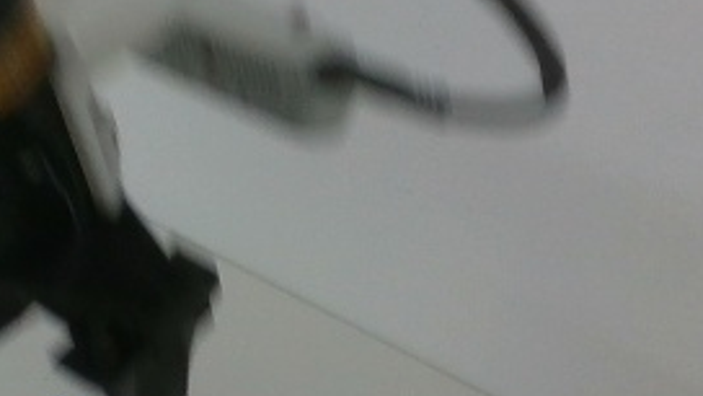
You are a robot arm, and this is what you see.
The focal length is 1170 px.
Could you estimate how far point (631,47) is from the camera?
61.6 centimeters or so.

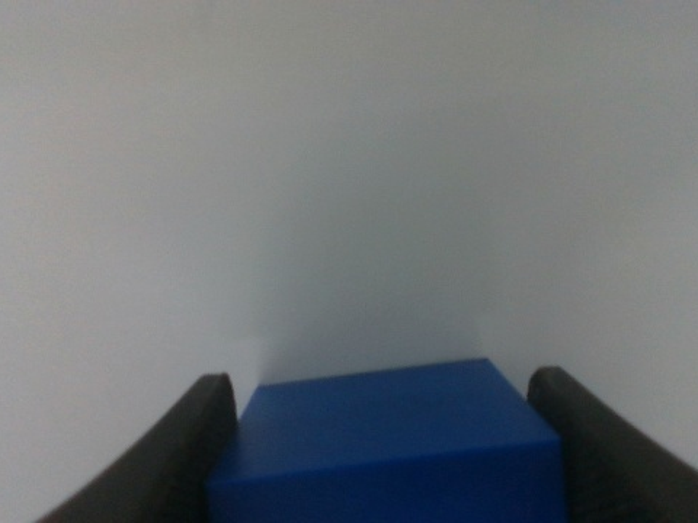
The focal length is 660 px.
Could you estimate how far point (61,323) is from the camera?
15.1 centimeters or so.

